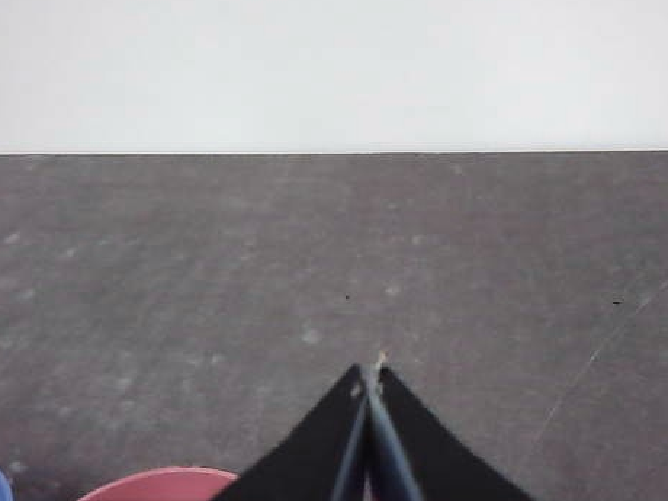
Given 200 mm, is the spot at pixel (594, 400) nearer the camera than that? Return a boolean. False
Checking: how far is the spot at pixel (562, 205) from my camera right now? 664 mm.
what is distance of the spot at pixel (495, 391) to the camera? 464 mm.
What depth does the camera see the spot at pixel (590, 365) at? 474 mm.
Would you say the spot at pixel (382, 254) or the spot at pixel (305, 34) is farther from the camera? The spot at pixel (305, 34).
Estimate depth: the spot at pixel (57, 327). 573 mm.
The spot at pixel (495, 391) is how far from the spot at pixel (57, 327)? 369 mm.
